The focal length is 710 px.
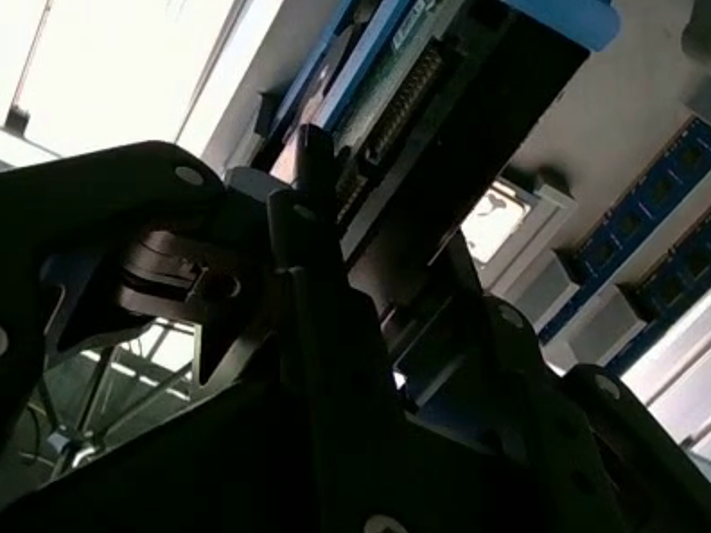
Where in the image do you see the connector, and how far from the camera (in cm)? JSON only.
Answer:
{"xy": [403, 96], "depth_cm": 12.3}

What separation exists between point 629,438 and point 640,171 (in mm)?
199

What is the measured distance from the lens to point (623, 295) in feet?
1.03

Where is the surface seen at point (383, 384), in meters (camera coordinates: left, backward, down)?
(-0.003, -0.086, 0.014)

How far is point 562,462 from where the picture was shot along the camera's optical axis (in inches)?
3.57

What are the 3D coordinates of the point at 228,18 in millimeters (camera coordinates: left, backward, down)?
(47, -259, -92)

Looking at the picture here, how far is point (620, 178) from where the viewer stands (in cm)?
29.1

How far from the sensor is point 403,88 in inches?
4.89

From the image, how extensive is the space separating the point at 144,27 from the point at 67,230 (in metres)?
0.20

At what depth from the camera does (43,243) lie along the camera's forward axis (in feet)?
0.27

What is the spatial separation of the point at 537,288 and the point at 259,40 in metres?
0.15

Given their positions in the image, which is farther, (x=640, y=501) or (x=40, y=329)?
(x=640, y=501)

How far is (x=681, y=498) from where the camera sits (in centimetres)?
10.8

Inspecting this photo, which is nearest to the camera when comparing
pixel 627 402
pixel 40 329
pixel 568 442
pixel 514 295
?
pixel 40 329

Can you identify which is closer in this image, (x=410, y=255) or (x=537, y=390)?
(x=537, y=390)

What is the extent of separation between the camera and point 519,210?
0.28 m

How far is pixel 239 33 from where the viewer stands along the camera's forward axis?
0.857 feet

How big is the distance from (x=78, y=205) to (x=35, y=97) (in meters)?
0.21
